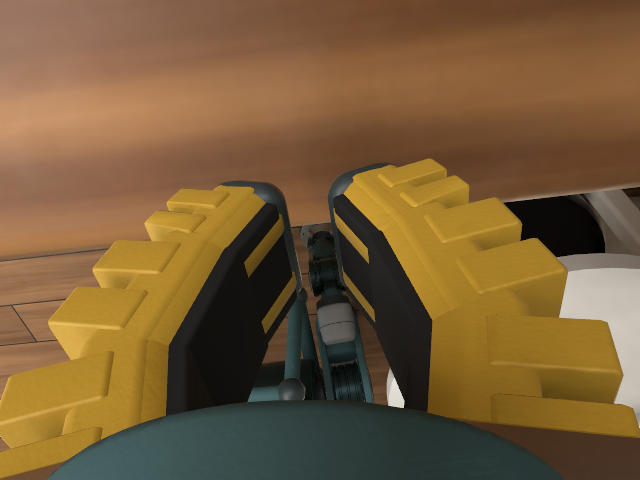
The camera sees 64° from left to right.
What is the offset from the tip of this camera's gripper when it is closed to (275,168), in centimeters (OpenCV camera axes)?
(-1.2, -2.5, 4.0)

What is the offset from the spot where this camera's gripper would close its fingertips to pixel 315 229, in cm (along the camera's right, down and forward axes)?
(-0.8, -2.5, 92.6)

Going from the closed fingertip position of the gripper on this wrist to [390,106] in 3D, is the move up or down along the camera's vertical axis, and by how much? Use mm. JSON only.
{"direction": "up", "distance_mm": 41}

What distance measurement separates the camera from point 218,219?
0.10m

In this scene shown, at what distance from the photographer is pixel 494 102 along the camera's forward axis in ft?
0.48

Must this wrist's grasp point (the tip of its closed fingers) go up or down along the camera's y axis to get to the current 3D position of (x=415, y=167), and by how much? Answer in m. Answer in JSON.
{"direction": "up", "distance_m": 0.019}

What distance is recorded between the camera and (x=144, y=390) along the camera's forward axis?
72 mm

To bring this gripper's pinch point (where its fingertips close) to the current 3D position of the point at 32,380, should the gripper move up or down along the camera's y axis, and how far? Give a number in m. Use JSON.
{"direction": "down", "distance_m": 0.017}

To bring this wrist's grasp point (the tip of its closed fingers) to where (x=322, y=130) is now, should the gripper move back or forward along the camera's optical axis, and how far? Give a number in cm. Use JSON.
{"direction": "forward", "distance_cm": 3.2}

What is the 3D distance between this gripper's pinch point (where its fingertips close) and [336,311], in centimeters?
67.6

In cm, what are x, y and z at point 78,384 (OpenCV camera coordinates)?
(-3.5, 2.1, 7.3)

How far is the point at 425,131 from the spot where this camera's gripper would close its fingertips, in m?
0.06

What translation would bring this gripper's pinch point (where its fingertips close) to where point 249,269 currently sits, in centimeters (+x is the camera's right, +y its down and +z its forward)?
(-1.3, 0.3, -1.4)

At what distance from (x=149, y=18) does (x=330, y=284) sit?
706 millimetres

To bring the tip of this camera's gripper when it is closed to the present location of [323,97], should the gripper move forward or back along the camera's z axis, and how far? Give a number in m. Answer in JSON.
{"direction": "forward", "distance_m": 0.026}

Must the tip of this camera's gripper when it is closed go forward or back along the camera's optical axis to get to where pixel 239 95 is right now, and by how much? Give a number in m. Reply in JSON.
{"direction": "forward", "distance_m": 0.026}

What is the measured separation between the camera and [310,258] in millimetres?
875

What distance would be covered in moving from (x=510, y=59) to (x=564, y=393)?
0.331 feet

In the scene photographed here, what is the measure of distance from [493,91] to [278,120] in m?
0.06

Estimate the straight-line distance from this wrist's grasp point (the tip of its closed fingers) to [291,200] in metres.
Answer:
0.05
